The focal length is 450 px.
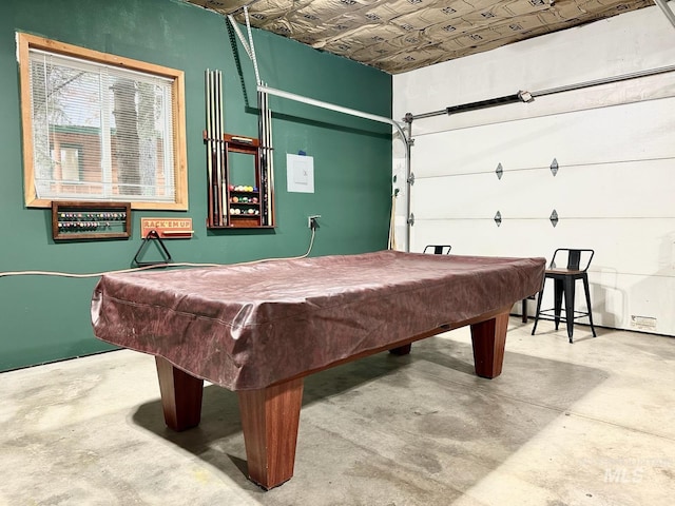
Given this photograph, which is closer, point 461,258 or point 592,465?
point 592,465

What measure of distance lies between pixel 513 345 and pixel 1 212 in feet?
12.7

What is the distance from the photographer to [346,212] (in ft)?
17.5

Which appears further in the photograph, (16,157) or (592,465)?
(16,157)

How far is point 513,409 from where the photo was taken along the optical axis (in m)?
2.30

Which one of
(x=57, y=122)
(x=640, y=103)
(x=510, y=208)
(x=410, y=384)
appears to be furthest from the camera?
(x=510, y=208)

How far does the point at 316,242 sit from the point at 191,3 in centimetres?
256

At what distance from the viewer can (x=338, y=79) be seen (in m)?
5.16

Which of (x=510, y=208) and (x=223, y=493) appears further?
(x=510, y=208)

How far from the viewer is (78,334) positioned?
3361 millimetres

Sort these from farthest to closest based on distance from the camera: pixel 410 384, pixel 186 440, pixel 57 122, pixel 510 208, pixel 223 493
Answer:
pixel 510 208 > pixel 57 122 > pixel 410 384 > pixel 186 440 > pixel 223 493

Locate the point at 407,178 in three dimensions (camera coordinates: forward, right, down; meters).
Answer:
(5.76, 0.90, -0.96)

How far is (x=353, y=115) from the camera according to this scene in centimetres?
526

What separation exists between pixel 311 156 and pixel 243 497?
3.87 meters

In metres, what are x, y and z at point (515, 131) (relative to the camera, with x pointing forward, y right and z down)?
(4.77, 1.89, -1.30)

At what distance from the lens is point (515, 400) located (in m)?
2.43

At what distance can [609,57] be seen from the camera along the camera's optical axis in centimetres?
418

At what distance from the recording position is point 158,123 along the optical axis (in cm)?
379

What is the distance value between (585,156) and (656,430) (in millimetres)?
3009

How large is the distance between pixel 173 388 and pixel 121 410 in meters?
0.56

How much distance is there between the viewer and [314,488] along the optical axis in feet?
5.26

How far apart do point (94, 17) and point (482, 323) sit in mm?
3551

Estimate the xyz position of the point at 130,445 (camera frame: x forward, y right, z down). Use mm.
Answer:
(1954, -904, 840)
